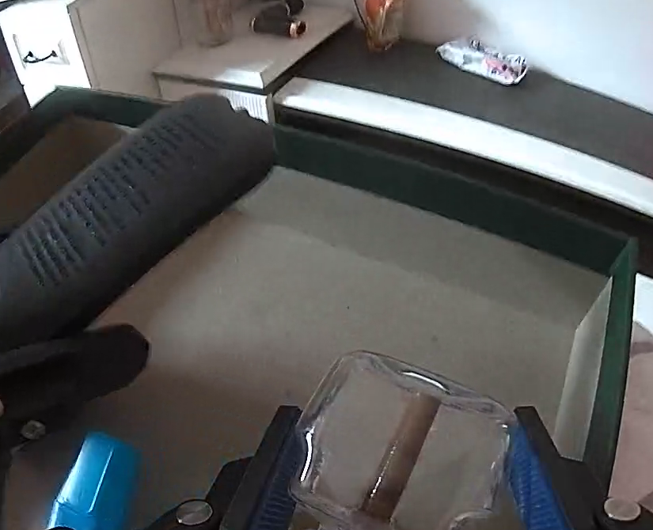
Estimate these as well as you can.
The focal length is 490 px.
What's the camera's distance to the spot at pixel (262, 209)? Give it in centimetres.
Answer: The spot at pixel (262, 209) appears at a camera distance of 21.0 centimetres.
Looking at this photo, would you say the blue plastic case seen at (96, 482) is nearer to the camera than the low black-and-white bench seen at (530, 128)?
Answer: yes
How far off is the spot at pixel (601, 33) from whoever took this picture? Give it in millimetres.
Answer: The camera is separated from the spot at pixel (601, 33) by 826 millimetres.
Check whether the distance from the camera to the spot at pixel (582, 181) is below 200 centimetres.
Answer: yes
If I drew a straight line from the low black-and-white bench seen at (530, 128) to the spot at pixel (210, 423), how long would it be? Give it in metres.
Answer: The distance from the low black-and-white bench seen at (530, 128) to the spot at pixel (210, 423) is 0.817 metres.
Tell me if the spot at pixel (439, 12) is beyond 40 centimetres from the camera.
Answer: yes
